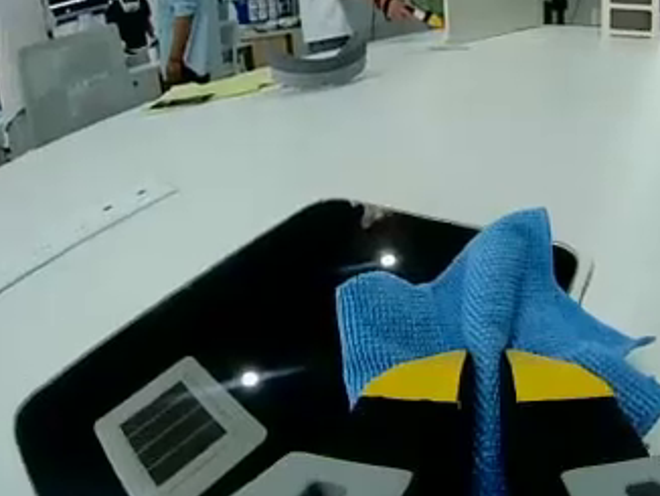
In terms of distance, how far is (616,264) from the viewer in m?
0.159

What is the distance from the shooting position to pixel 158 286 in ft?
0.732

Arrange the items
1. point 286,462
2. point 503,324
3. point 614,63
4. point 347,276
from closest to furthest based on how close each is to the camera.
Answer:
point 286,462 → point 503,324 → point 347,276 → point 614,63

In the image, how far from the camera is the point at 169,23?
1.817 meters

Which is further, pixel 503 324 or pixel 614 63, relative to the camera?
pixel 614 63

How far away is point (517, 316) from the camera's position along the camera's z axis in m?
0.128

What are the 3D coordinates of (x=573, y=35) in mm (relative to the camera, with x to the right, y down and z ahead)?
(654, -590, 935)

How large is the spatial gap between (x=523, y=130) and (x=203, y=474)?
0.339 m

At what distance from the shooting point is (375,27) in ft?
4.544

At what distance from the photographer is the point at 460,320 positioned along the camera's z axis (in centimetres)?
12.7

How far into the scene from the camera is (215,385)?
15.0 cm

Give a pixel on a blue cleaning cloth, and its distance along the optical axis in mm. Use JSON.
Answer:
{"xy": [492, 300], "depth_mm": 126}

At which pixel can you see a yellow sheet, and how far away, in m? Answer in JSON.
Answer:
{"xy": [219, 88], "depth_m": 0.783}

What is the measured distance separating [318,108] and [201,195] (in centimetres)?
24.1

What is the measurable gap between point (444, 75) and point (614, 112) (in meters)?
0.301

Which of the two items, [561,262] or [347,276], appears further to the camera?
[347,276]

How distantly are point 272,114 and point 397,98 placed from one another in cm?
16.2

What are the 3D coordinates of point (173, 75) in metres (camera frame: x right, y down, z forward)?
(-0.830, -0.773, 1.906)

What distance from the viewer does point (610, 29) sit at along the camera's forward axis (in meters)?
0.926

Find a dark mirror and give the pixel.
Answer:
[229,361]
